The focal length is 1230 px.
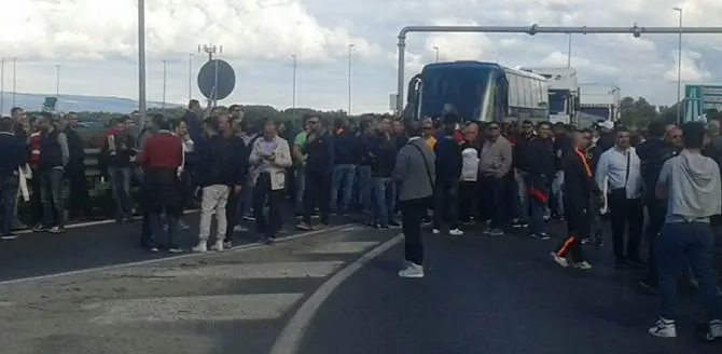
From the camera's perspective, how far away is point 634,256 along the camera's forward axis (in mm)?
16062

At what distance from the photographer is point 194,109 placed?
21.6 m

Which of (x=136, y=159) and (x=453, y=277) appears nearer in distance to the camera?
(x=453, y=277)

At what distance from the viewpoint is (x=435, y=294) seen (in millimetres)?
13164

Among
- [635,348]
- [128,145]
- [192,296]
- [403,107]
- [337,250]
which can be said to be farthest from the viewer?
[403,107]

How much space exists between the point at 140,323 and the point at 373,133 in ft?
35.4

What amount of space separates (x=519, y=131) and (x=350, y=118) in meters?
4.92

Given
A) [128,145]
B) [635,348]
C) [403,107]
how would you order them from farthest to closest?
[403,107]
[128,145]
[635,348]

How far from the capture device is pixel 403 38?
38.9 metres

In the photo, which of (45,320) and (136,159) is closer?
(45,320)

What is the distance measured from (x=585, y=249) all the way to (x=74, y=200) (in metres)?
8.86

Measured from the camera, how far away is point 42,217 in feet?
65.3

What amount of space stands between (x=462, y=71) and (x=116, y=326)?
23694 mm

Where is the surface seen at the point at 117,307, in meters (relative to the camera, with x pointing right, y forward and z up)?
(-2.38, 12.02, -1.27)

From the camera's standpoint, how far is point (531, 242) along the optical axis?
63.1 ft

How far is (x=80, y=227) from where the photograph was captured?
66.3 ft

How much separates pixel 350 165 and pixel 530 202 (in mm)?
4048

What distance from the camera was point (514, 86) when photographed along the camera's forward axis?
35.4 meters

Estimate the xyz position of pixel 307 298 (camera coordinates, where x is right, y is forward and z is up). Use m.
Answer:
(-0.55, 12.70, -1.25)

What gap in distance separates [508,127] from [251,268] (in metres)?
9.54

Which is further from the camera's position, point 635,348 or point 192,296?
point 192,296

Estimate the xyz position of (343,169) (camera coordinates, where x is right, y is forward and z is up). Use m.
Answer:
(-0.33, 23.00, 0.13)

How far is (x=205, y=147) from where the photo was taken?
1694 cm
